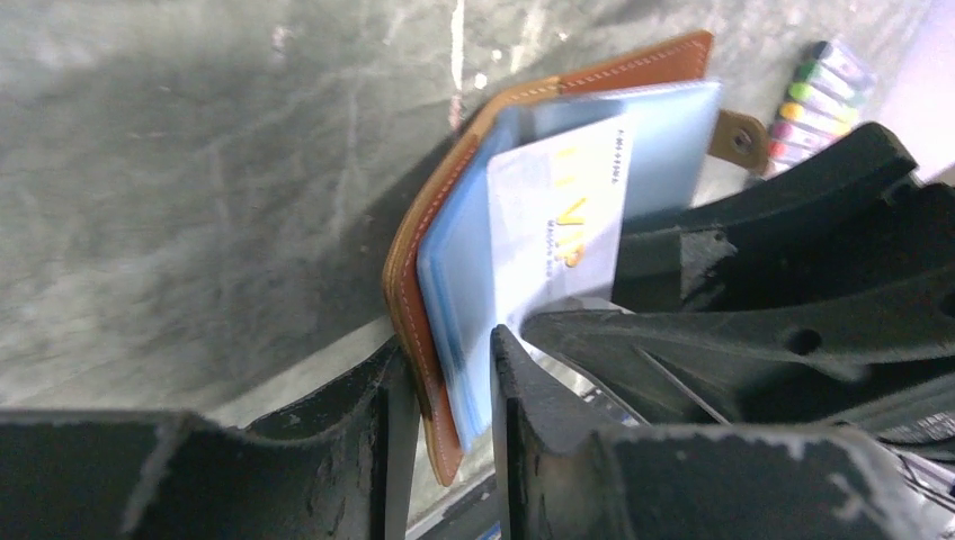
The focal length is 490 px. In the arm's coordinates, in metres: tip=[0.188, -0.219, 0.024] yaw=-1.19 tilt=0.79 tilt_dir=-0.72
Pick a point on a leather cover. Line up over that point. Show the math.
Leather cover: pixel (668, 62)
Going straight down, the gripper lands at: (456, 330)
Error right in the image ≈ 0.093 m
Error up in the image ≈ 0.067 m
Image right, in the arm's axes = (cos(yaw), sin(yaw)) = (cos(-1.19), sin(-1.19)) = (0.372, -0.928)
Image up, in the arm's axes = (-sin(yaw), cos(yaw)) = (0.928, 0.372)
Move = error right × image right + error up × image up = 0.093 × (0.372, -0.928) + 0.067 × (0.928, 0.372) = (0.097, -0.061) m
Target = tip + move = (0.188, -0.219) + (0.097, -0.061) = (0.285, -0.280) m
Distance to move = √(0.097² + (-0.061)²) = 0.115 m
Lined up already (within 0.02 m)? 0.115 ≥ 0.02, so no
